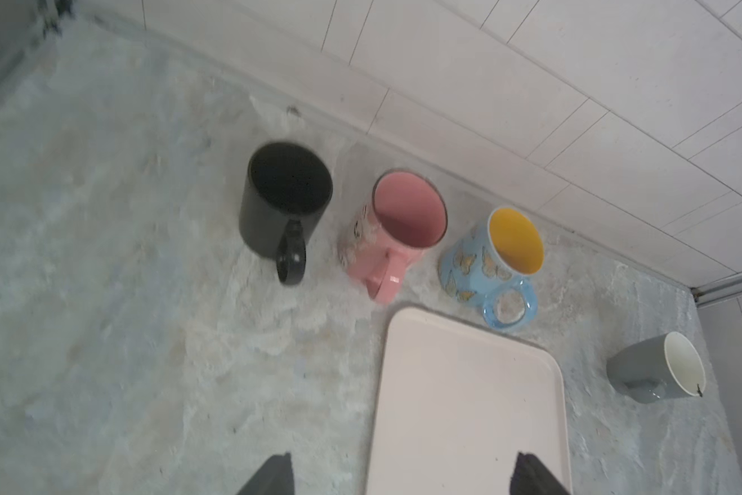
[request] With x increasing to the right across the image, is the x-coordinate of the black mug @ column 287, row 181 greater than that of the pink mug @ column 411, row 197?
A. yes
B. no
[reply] B.
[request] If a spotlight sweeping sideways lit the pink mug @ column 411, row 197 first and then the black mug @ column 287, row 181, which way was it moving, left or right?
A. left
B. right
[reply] A.
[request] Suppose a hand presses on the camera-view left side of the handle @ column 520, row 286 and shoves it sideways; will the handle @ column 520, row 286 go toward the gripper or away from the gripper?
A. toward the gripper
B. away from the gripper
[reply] B.
